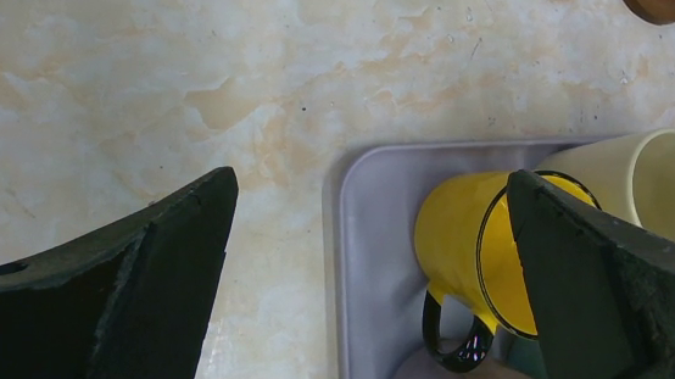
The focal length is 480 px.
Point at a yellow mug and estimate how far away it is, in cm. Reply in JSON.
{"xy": [464, 241], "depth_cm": 25.2}
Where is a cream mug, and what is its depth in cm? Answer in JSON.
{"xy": [662, 180], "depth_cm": 32.1}
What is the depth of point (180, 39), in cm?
28.1
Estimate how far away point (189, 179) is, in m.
0.276
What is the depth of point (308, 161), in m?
0.301
